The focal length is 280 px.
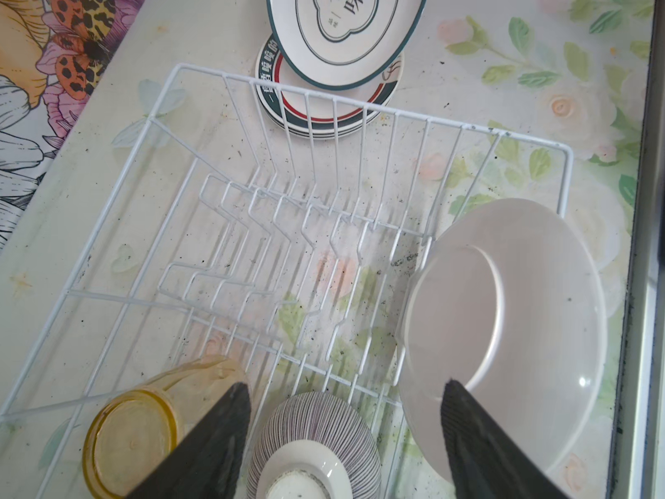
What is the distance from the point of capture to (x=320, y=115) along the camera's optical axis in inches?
13.01

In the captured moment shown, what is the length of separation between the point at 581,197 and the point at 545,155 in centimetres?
5.6

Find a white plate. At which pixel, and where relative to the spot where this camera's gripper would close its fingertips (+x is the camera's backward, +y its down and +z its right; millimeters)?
(511, 329), offset (-48, -9, 90)

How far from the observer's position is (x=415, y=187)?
314 millimetres

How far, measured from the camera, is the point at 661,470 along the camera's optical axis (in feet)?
0.752

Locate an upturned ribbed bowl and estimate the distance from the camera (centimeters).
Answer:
(316,427), 22.0 centimeters

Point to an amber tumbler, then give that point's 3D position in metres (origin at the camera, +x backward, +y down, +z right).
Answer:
(139,427), at (-0.191, 0.107, -0.123)

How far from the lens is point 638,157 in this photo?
0.926 ft

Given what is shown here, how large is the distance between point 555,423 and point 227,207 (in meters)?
0.340

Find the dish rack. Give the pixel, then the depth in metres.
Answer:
(286,225), 0.328 metres

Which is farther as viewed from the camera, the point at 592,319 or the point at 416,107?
the point at 416,107

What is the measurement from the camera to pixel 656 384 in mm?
242

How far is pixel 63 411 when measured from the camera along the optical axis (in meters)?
0.324

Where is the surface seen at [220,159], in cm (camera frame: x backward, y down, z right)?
(-36.2, -10.8, -14.1)

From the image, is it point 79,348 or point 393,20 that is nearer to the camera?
point 393,20

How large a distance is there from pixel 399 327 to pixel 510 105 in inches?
10.91

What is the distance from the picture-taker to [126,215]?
366 mm

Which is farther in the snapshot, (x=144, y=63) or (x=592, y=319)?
(x=144, y=63)

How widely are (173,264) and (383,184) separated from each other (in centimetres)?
25.9

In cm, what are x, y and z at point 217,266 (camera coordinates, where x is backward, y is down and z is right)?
(-33.0, 1.7, -13.0)

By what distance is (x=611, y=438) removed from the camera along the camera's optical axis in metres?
0.239
